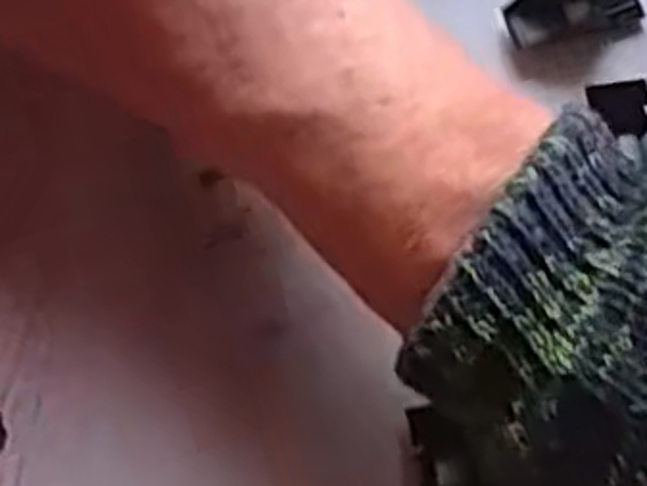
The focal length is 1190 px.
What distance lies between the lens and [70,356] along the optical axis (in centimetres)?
33.8

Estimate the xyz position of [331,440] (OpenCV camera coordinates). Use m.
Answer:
(0.002, 0.053, 0.329)

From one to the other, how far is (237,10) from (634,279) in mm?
108

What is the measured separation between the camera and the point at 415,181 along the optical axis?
26.2 cm

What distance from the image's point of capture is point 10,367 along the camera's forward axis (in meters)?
0.335

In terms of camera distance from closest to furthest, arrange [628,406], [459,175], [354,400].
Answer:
1. [628,406]
2. [459,175]
3. [354,400]

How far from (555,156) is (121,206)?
138mm

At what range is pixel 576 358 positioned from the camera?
241 mm

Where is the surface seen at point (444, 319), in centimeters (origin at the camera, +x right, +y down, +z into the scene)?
(2.6, 1.6, 25.3)

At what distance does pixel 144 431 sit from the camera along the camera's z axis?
0.333 meters

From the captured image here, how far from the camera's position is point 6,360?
1.101 ft

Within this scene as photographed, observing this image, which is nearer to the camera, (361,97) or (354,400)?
(361,97)

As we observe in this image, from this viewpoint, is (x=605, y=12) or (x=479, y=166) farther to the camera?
(x=605, y=12)

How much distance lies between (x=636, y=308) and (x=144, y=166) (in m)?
0.160

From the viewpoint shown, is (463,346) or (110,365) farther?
(110,365)

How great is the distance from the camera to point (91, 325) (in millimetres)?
340

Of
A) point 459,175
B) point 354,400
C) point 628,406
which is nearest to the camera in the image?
point 628,406

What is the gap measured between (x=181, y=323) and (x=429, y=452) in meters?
0.077

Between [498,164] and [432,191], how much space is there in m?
0.017

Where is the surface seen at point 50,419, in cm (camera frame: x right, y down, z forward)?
(-7.3, 4.7, 33.3)

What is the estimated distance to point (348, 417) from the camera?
33.0cm

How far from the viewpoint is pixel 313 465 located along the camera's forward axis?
1.076 ft

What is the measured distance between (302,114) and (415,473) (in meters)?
0.110
